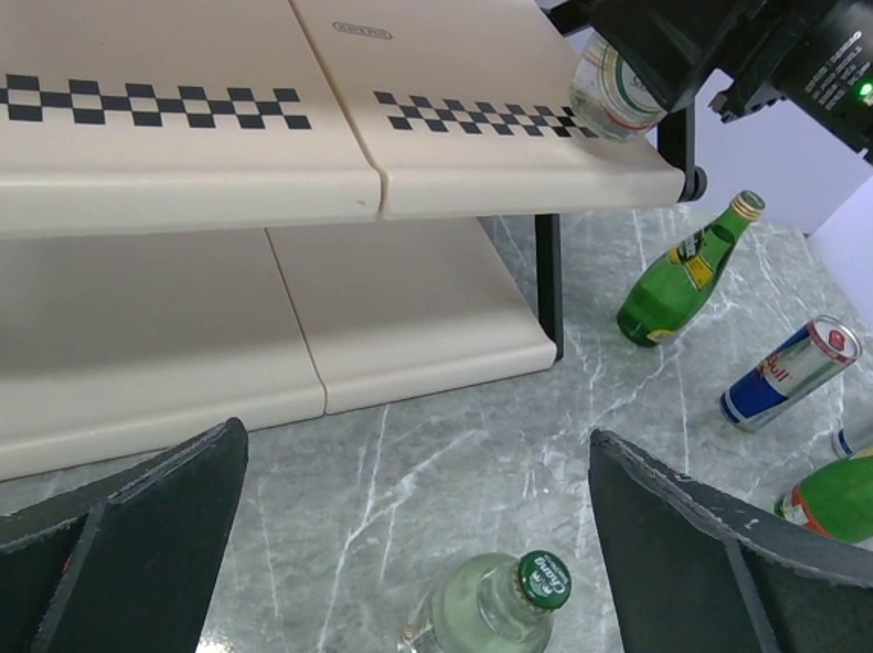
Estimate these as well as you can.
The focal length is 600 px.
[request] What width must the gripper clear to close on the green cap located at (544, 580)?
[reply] 25 millimeters
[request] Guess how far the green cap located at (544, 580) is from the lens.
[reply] 272 millimeters
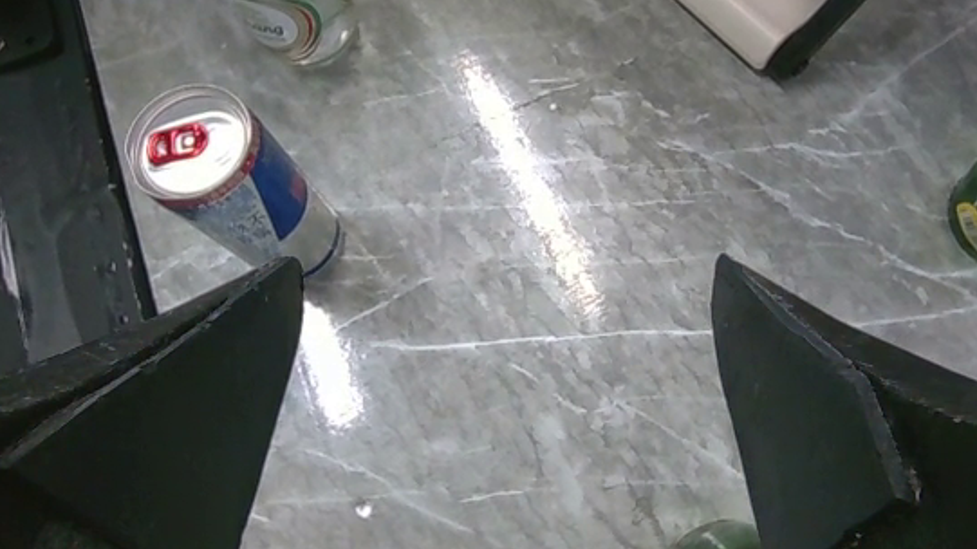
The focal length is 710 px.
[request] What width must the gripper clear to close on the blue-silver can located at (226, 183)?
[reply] 51 millimeters
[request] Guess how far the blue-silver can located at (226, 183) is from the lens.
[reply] 279 millimeters
